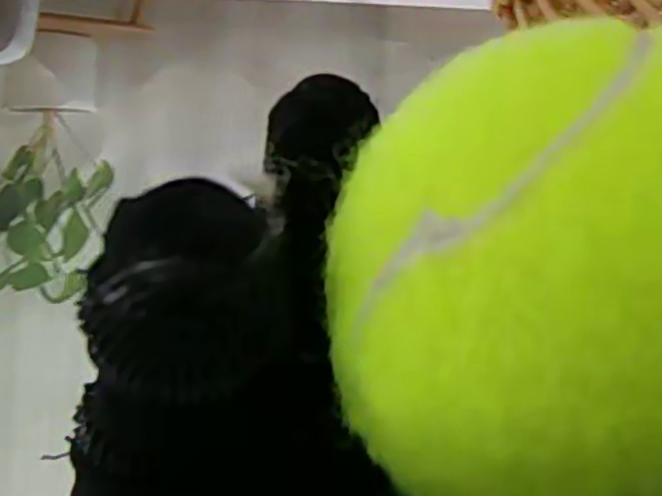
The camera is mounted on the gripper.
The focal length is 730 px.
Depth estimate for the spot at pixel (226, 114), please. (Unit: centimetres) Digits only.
65.5
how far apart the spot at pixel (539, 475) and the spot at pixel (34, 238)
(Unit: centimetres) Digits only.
64.1
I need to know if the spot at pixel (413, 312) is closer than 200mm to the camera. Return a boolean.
True
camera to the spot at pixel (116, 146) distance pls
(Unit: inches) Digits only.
25.9
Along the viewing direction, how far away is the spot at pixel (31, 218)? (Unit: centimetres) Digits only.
66.0
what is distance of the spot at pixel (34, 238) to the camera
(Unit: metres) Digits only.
0.660
